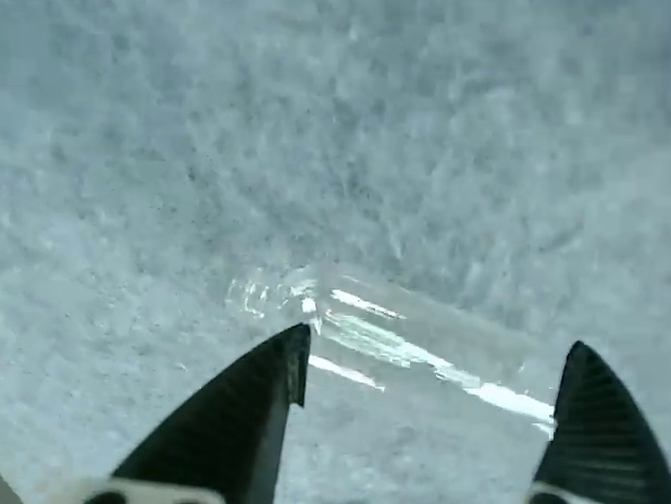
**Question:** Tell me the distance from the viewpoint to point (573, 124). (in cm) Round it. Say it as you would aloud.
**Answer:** fifteen centimetres

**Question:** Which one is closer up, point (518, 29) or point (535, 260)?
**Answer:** point (518, 29)

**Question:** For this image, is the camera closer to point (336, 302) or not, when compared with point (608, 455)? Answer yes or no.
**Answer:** no

